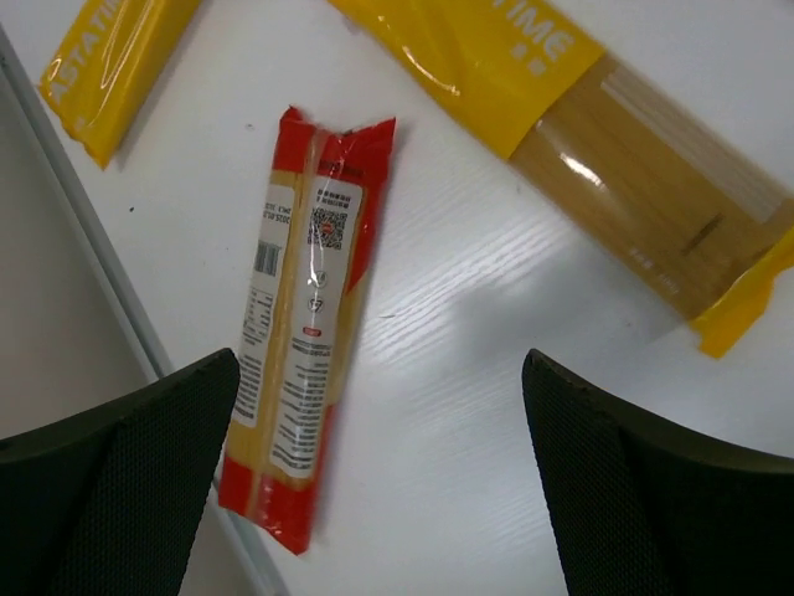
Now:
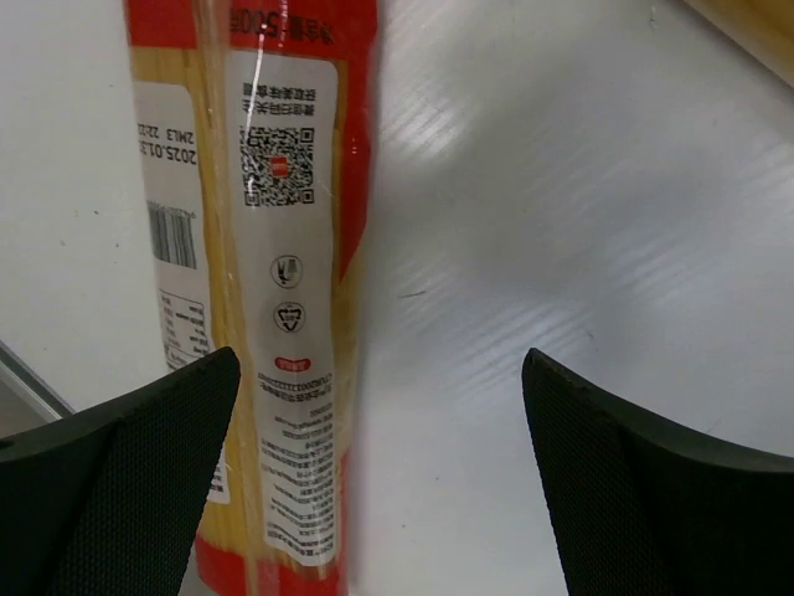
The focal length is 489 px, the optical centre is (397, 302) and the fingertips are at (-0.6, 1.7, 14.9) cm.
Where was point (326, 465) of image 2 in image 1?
[318, 404]
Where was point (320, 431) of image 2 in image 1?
[318, 378]
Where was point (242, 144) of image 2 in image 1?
[312, 215]
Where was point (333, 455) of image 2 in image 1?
[323, 399]
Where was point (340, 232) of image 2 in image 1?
[351, 268]
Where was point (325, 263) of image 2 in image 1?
[340, 281]
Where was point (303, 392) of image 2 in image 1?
[314, 349]
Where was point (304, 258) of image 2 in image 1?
[330, 275]
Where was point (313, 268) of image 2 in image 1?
[333, 281]
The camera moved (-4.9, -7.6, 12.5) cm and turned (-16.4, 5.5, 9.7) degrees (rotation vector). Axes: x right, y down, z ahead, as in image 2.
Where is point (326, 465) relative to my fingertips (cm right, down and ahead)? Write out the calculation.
Same point in image 1: (318, 404)
Lens distortion: small
Corrected for the turn = (318, 404) rotated by (16.4, -5.5, -9.7) degrees = (278, 279)
Shift in y = 279 - 465 = -186 px
Pixels from centre = 279 - 302 = -23 px
Depth = (focal length · move down - pixels from centre · move ahead) / shift = (489 · (-7.6) - (-23) · 12.5) / (-186) = (-3716.4 - (-287.5)) / (-186) = -3428.9 / (-186) = 18.4 cm
Right of the camera = (x - centre x) · depth / focal length = (326 - 397) · 18.4 / 489 = -2.7 cm
Down from the camera = (y - centre y) · depth / focal length = (465 - 302) · 18.4 / 489 = 6.1 cm
Offset = (right, down, depth) - fingertips = (-2.7, 6.1, 18.4) - (-0.6, 1.7, 14.9) = (-2.1, 4.4, 3.5) cm
Would the fingertips close on that exact spot? no
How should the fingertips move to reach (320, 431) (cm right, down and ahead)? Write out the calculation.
Same point in image 1: (318, 378)
Lens distortion: small
Corrected for the turn = (318, 378) rotated by (16.4, -5.5, -9.7) degrees = (272, 254)
Shift in y = 254 - 431 = -177 px
Pixels from centre = 254 - 302 = -48 px
Depth = (focal length · move down - pixels from centre · move ahead) / shift = (489 · (-7.6) - (-48) · 12.5) / (-177) = (-3716.4 - (-600)) / (-177) = -3116.4 / (-177) = 17.6 cm
Right of the camera = (x - centre x) · depth / focal length = (320 - 397) · 17.6 / 489 = -2.8 cm
Down from the camera = (y - centre y) · depth / focal length = (431 - 302) · 17.6 / 489 = 4.6 cm
Offset = (right, down, depth) - fingertips = (-2.8, 4.6, 17.6) - (-0.6, 1.7, 14.9) = (-2.2, 2.9, 2.7) cm
Would the fingertips close on that exact spot? no
